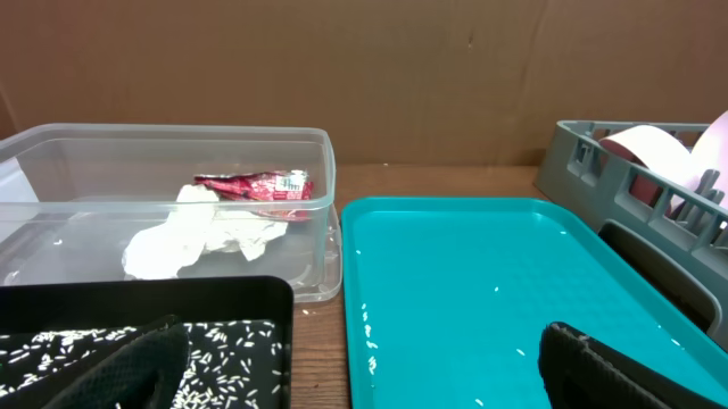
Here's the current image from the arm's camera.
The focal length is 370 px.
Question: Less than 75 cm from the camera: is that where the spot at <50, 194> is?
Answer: Yes

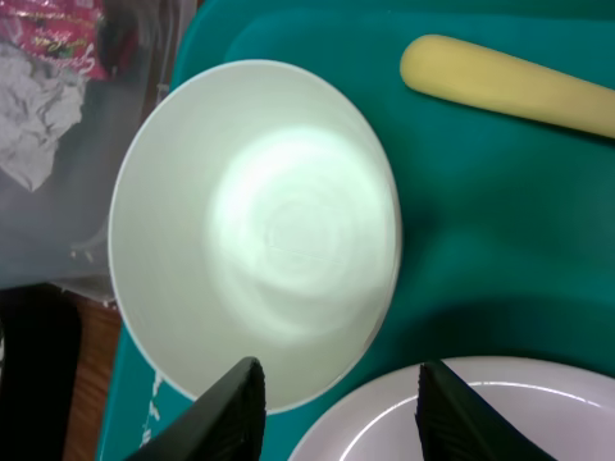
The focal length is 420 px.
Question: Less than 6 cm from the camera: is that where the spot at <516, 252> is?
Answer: No

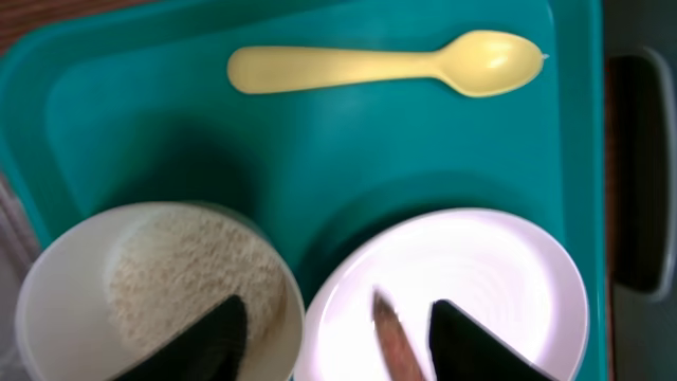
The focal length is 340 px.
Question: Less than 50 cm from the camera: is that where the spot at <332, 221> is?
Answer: Yes

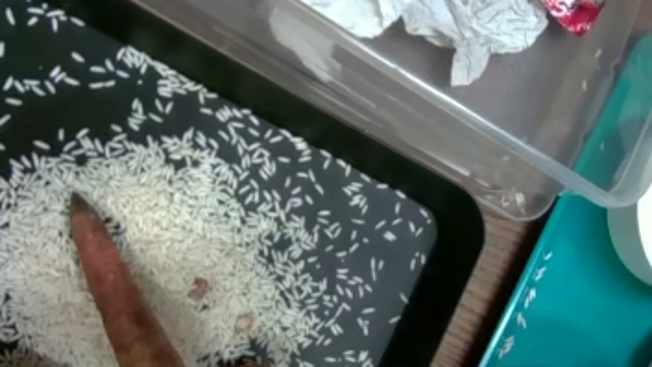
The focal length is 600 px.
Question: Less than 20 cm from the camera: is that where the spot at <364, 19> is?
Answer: No

